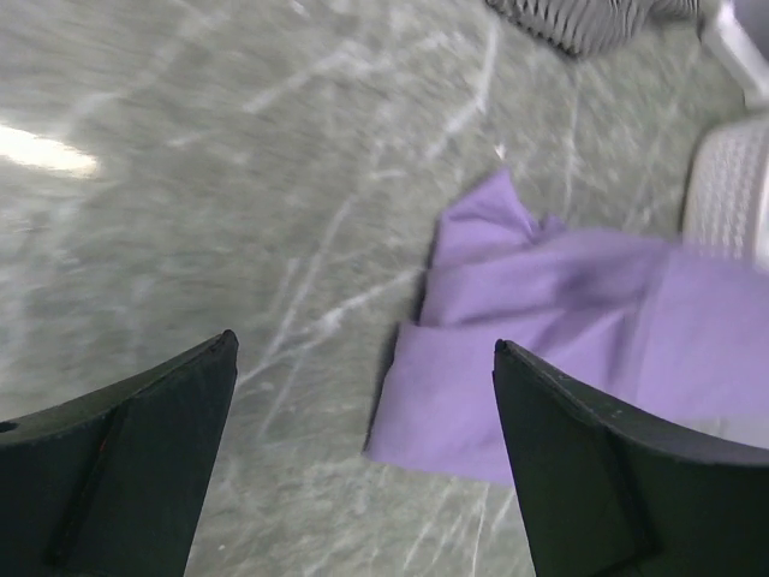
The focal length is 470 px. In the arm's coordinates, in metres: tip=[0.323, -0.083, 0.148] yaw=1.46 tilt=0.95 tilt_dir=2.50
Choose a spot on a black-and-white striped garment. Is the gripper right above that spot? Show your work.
Black-and-white striped garment: pixel (580, 27)
Spot straight below the gripper: (231, 302)
Offset right in the image ≈ 0.270 m
Offset up in the image ≈ 0.204 m
Image right, in the arm's axes = (cos(yaw), sin(yaw)) = (cos(1.46), sin(1.46)) = (0.111, 0.994)
Image up, in the arm's axes = (-sin(yaw), cos(yaw)) = (-0.994, 0.111)
Move = offset right * image right + offset up * image up = 0.270 * (0.111, 0.994) + 0.204 * (-0.994, 0.111) = (-0.173, 0.291) m
New position = tip + move = (0.323, -0.083) + (-0.173, 0.291) = (0.150, 0.208) m
Length of the move = sqrt((-0.173)^2 + 0.291^2) = 0.339 m
Lined up (within 0.02 m)? 0.339 >= 0.02, so no
